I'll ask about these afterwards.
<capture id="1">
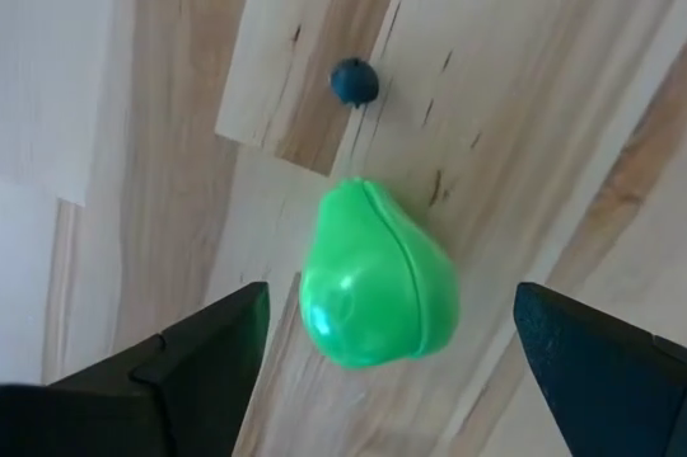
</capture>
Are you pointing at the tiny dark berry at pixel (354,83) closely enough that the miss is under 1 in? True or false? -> False
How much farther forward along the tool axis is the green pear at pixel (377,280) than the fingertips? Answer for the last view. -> About 0.3 in.
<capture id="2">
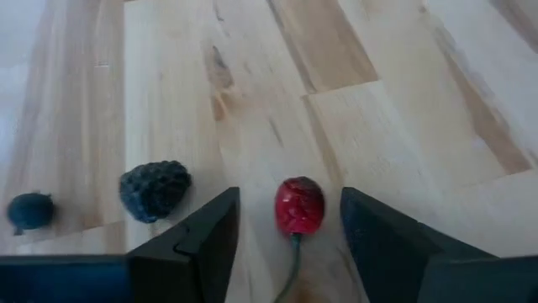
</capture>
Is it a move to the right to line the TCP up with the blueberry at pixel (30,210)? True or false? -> False
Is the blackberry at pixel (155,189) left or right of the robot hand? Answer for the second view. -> Left, as far as I can tell.
